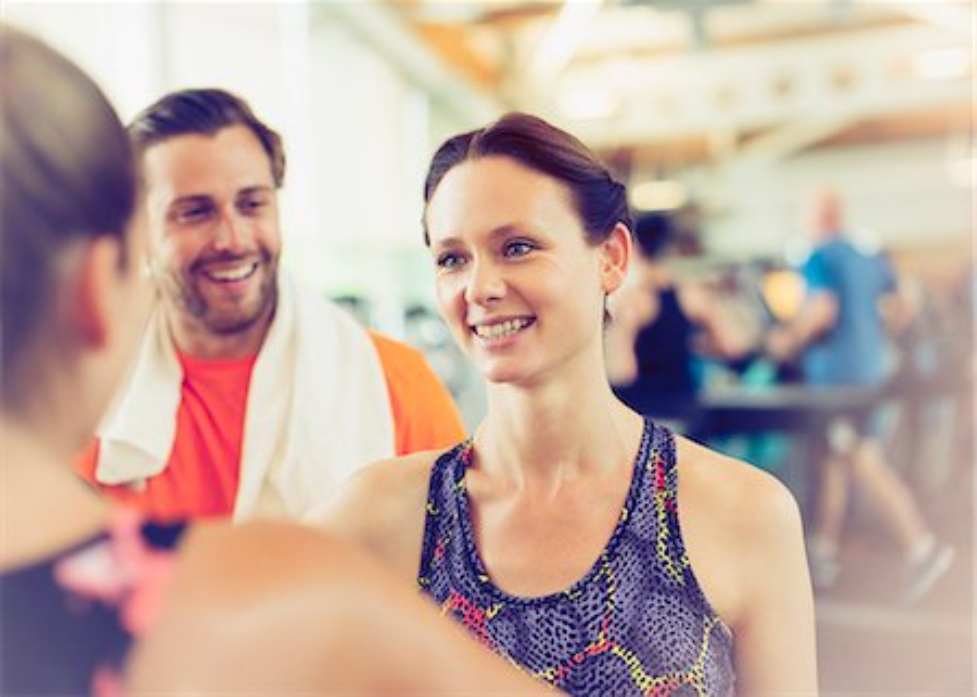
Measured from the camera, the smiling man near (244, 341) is 1.6 meters away.
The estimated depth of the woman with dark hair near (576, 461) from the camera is 1.5 meters.
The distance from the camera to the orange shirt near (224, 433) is 1.6 meters.
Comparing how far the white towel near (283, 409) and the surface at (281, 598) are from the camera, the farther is the white towel near (283, 409).
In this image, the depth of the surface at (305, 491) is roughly 1.5 meters.
